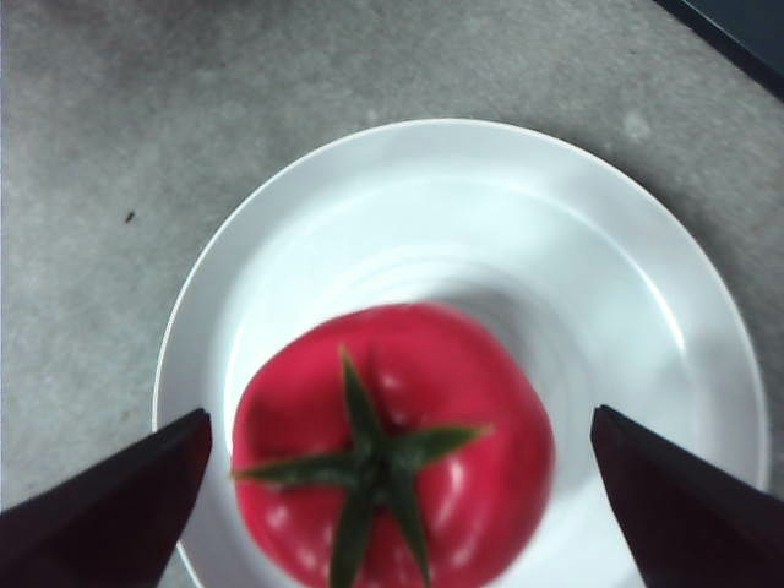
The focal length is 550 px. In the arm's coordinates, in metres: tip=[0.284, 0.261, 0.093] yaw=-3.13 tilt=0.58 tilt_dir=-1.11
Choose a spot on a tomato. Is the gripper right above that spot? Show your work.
Tomato: at (392, 445)
Spot straight below the gripper: (411, 423)
Gap right in the picture: about -0.004 m
Gap up in the picture: about -0.005 m
Picture right, in the arm's axes = (cos(yaw), sin(yaw)) = (cos(-3.13), sin(-3.13)) = (-1.000, -0.012)
Picture up, in the arm's axes = (-sin(yaw), cos(yaw)) = (0.012, -1.000)
Move = gap right * picture right + gap up * picture up = -0.004 * (-1.000, -0.012) + (-0.005) * (0.012, -1.000) = (0.004, 0.005) m
Goal = tip + move = (0.284, 0.261) + (0.004, 0.005) = (0.288, 0.266) m
Distance to move = sqrt(0.004^2 + 0.005^2) = 0.006 m
Lined up (within 0.02 m)? 0.006 < 0.02, so yes
